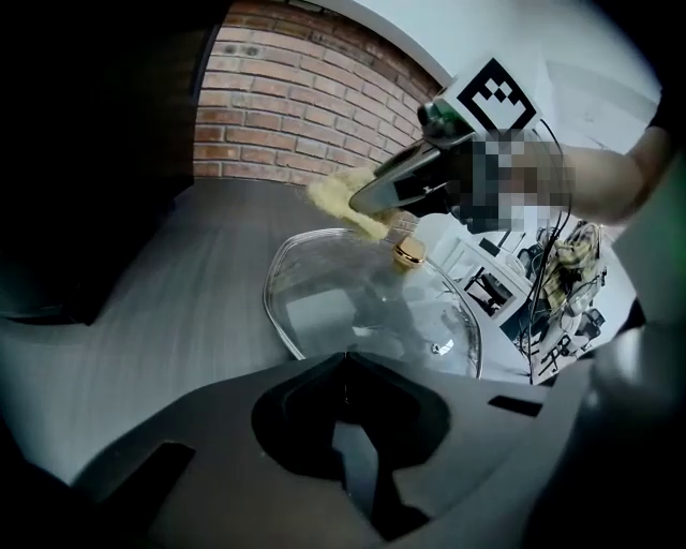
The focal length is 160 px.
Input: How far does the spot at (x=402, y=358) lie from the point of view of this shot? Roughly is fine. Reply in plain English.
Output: Approximately 138 millimetres.
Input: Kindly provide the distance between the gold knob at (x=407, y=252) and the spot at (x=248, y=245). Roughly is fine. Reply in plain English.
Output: About 206 millimetres.
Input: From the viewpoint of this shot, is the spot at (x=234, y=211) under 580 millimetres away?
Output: yes
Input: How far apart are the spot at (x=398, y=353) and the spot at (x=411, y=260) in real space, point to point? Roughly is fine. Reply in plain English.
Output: ~92 millimetres
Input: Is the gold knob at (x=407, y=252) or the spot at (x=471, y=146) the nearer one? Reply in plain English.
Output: It looks like the spot at (x=471, y=146) is nearer.
